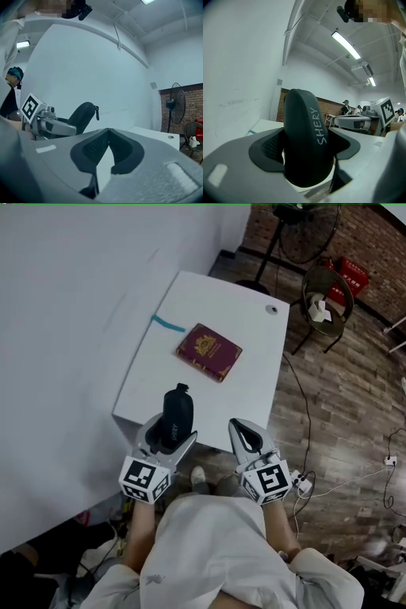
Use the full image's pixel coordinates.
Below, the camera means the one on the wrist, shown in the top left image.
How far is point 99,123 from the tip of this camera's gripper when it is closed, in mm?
459

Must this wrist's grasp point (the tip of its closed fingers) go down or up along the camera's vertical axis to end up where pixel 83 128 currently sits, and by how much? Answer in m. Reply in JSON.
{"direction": "down", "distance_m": 0.030}

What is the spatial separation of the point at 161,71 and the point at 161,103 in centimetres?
93.3

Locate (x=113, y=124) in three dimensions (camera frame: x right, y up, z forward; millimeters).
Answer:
(126, -241, 610)

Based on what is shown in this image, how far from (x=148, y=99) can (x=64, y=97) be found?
5.074 ft

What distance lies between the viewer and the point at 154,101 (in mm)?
1319

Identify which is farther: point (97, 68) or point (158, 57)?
point (158, 57)

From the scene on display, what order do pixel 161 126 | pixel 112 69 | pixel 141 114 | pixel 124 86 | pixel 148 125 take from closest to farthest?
1. pixel 112 69
2. pixel 124 86
3. pixel 141 114
4. pixel 148 125
5. pixel 161 126

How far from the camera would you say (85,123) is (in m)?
0.179

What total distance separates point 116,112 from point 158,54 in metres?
2.231

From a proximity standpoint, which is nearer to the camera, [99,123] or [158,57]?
[99,123]

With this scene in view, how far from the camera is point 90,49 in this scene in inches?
21.11

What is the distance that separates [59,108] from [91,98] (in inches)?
10.24

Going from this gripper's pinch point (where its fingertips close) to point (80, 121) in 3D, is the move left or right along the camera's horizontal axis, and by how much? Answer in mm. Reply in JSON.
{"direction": "left", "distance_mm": 66}

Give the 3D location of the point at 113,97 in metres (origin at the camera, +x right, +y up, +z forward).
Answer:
(0.130, 0.041, 0.637)

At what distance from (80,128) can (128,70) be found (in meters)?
0.984

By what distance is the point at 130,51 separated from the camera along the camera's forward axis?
878 mm

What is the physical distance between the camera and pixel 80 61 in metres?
0.485

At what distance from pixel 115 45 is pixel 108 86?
76.5 cm

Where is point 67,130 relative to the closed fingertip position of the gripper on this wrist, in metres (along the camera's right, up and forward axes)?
(-0.091, -0.019, 0.025)

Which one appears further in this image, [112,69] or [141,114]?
[141,114]

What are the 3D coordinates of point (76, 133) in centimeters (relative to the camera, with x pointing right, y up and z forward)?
(-7.0, -8.6, 14.9)

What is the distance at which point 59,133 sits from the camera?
0.405 ft

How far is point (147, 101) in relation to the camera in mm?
1087

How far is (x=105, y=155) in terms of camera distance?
35.3 cm

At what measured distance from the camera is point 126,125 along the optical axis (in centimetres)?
69.7

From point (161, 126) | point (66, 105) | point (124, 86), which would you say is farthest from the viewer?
point (161, 126)
